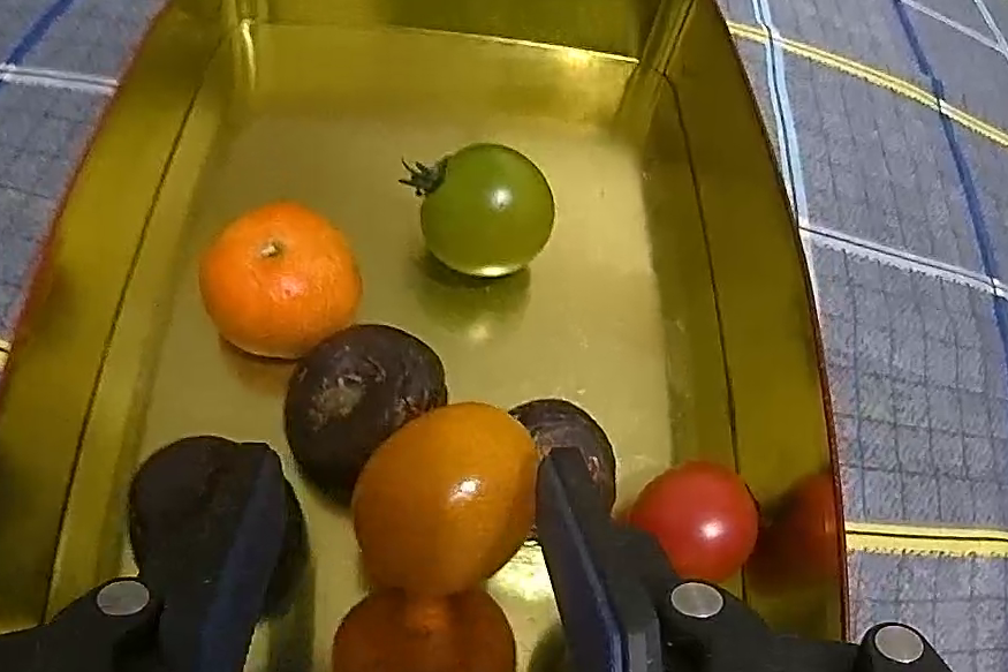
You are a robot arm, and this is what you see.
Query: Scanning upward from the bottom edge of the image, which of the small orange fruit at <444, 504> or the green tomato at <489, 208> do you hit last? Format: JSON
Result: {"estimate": "the green tomato"}
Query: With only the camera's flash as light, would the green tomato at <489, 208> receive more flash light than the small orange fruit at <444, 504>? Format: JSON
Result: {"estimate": "no"}
